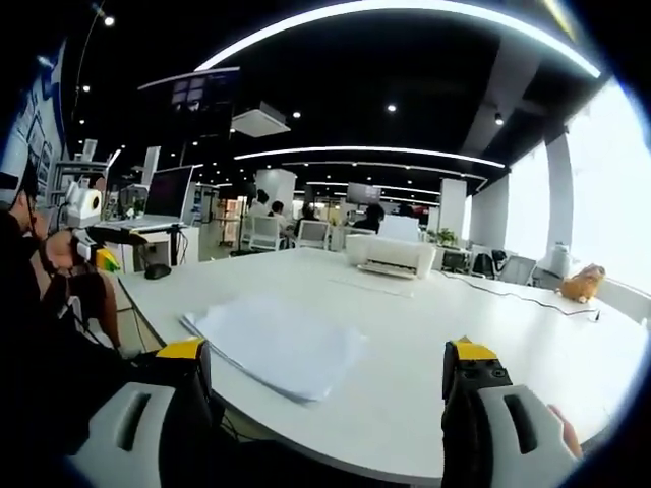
I need to know which is nearer the camera, the point at [337, 156] or the point at [196, 234].
Answer: The point at [196, 234]
Taking depth into account, what's the distance between the point at [236, 322] and the point at [341, 331]?
Answer: 0.20 meters
Tell me the distance from the viewpoint to the point at [341, 331].
Answer: 0.38 meters
Camera-to-point at [405, 192] range?
Answer: 5.05 meters
Which is closer to where the photo was taken from, the point at [261, 233] or the point at [236, 322]?
Answer: The point at [236, 322]
Does the point at [290, 123] fall at a range of less than 6.9 meters from the camera?
Answer: Yes
